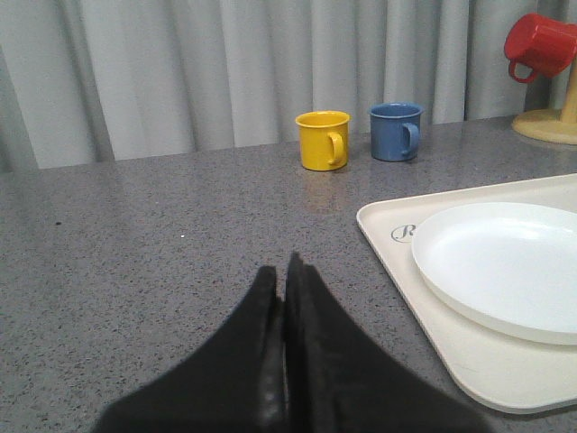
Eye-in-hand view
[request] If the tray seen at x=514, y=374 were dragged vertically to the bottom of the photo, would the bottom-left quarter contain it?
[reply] no
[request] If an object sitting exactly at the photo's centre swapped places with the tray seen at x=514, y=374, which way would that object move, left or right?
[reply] right
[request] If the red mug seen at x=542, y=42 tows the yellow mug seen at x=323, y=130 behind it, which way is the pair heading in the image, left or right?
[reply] right
